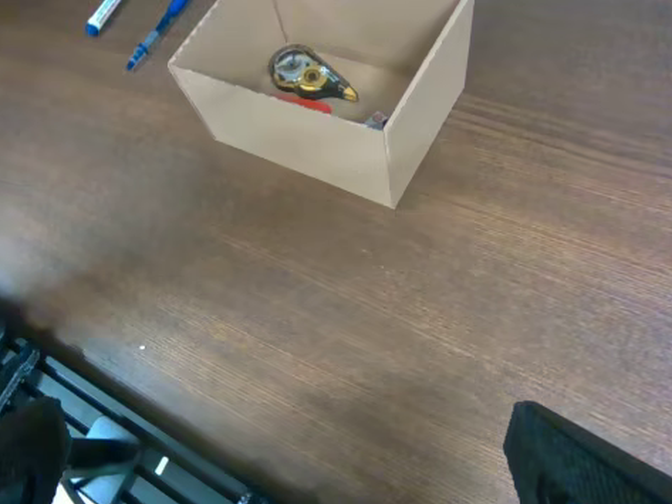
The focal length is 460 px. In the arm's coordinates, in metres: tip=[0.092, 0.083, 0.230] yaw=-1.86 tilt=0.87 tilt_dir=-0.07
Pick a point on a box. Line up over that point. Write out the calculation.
Box: pixel (388, 40)
Where the gripper would land: (378, 442)
Offset right in the picture ~ 0.033 m
Offset up in the picture ~ 0.325 m
Picture right, in the arm's axes = (cos(yaw), sin(yaw)) = (cos(-1.86), sin(-1.86)) = (-0.285, -0.958)
Picture up, in the arm's axes = (-sin(yaw), cos(yaw)) = (0.958, -0.285)
Move = offset right * picture right + offset up * picture up = 0.033 * (-0.285, -0.958) + 0.325 * (0.958, -0.285) = (0.302, -0.124) m
Goal = tip + move = (0.092, 0.083) + (0.302, -0.124) = (0.394, -0.041) m
Length of the move = sqrt(0.302**2 + (-0.124)**2) = 0.326 m
Lined up already (within 0.02 m)? 0.326 >= 0.02, so no
